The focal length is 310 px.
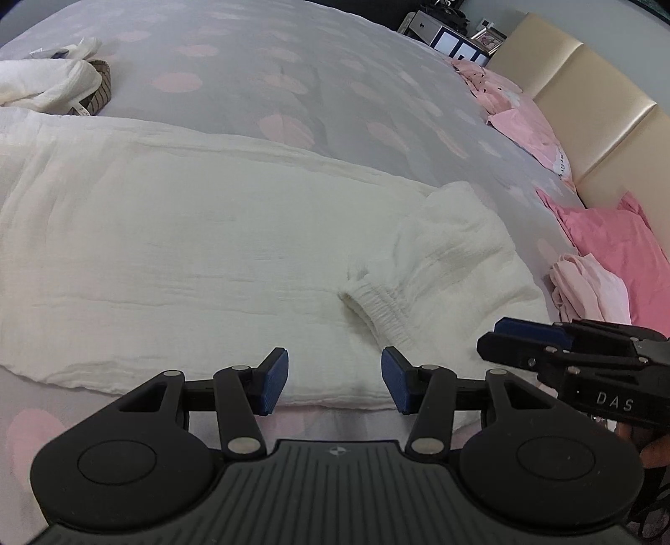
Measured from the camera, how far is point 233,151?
0.30m

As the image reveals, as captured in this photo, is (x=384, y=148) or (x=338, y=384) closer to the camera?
(x=338, y=384)

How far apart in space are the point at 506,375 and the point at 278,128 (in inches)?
14.50

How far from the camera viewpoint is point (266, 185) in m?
0.30

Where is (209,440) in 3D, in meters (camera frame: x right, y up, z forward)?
(-0.080, -0.100, 0.166)

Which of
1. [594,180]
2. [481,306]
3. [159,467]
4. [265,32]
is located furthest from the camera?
[594,180]

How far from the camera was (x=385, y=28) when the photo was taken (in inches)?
41.65

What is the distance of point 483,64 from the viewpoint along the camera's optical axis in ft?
4.31

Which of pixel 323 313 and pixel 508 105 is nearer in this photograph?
pixel 323 313

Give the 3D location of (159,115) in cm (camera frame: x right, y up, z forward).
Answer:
(-20.9, 19.5, 28.8)

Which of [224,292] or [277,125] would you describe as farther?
[277,125]

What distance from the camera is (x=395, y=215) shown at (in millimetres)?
352

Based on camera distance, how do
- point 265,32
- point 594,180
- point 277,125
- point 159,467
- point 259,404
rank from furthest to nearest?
point 594,180 → point 265,32 → point 277,125 → point 259,404 → point 159,467

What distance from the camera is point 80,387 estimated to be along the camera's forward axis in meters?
0.15

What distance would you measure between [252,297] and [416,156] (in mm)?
354

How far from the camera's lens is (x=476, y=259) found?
0.852 feet

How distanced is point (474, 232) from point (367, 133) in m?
0.25

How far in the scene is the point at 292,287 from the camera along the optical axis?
0.828 ft

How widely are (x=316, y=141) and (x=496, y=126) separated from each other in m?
0.71

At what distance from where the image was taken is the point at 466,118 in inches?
27.35

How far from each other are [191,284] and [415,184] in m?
0.31

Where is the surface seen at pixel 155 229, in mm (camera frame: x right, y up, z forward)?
(-149, 42, 224)

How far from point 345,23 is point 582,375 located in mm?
1219
